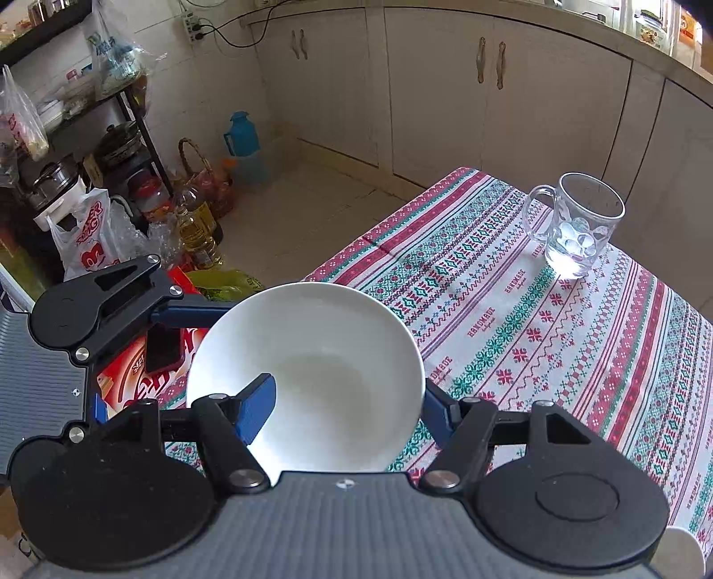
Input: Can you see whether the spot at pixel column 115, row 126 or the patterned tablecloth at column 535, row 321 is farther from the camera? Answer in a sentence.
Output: Of the spot at pixel column 115, row 126 and the patterned tablecloth at column 535, row 321, the camera is farther from the spot at pixel column 115, row 126.
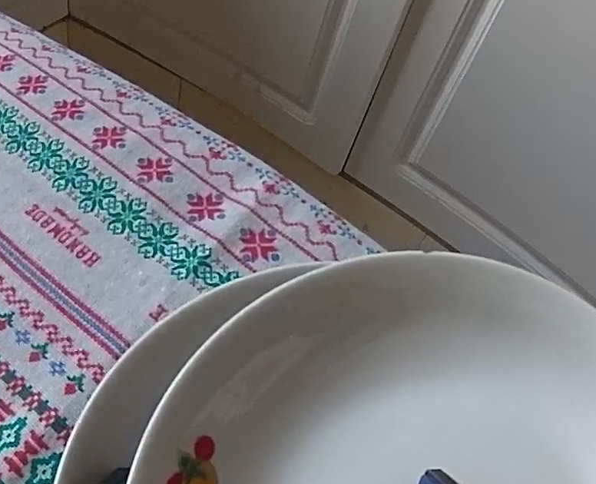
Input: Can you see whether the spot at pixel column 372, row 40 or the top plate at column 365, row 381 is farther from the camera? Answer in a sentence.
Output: Of the spot at pixel column 372, row 40 and the top plate at column 365, row 381, the camera is farther from the spot at pixel column 372, row 40.
